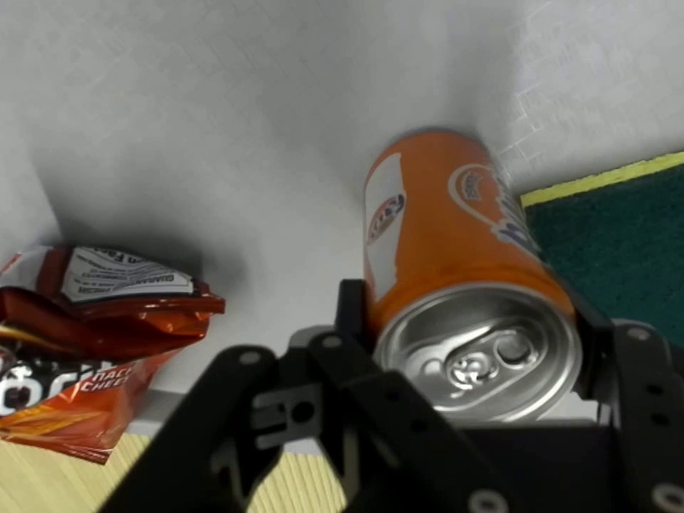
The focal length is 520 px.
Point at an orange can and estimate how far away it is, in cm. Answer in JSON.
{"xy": [469, 305], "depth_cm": 13.3}
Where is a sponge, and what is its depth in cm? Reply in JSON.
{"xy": [620, 221], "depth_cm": 21.1}
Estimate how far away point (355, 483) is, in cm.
10.6
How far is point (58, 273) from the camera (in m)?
0.203
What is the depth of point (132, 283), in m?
0.209
